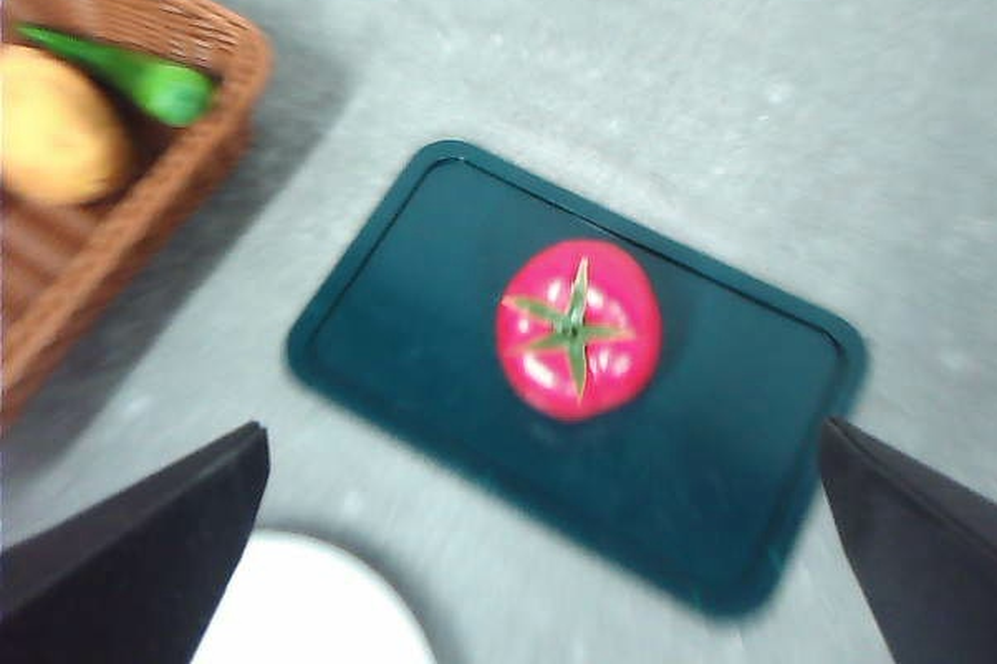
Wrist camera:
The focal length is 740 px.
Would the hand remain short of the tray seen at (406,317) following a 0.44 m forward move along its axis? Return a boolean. False
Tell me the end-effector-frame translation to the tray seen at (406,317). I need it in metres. Left 0.072 m, then down 0.095 m, then forward 0.251 m
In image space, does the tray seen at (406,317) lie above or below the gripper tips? Above
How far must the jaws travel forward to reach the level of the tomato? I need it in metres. 0.179 m
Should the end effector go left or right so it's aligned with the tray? Left
